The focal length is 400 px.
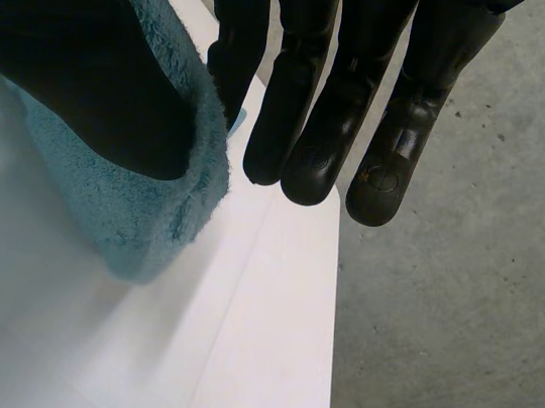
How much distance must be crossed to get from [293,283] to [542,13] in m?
0.484

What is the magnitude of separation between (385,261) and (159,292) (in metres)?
0.589

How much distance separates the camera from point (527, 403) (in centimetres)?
83.5

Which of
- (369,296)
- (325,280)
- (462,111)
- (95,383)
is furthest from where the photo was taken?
(369,296)

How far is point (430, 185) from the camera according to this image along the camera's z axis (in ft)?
2.175

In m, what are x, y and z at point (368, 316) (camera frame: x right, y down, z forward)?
(0.194, 0.229, 0.811)

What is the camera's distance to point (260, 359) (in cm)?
27.4

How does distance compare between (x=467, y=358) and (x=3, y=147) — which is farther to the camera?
(x=467, y=358)

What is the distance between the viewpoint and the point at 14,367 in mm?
146

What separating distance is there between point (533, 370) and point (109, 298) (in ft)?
2.918

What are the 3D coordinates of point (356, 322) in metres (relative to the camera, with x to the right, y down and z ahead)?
(0.173, 0.246, 0.823)

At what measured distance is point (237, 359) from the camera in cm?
25.3

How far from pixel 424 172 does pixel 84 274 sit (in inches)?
22.85

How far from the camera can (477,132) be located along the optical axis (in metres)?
0.612

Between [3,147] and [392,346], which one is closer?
[3,147]

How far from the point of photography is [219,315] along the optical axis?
259 millimetres

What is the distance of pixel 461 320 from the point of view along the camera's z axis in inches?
30.47
